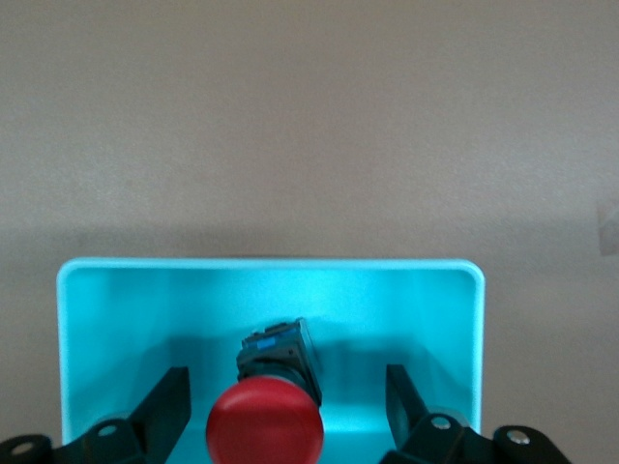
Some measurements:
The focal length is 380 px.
how far is the red button at [264, 435] off the gripper centerline, left or right (cm)?
=> 0.5 cm left.
what is distance of the red button at [264, 435] to the camera
Report lengths in cm.
=> 12.2 cm.
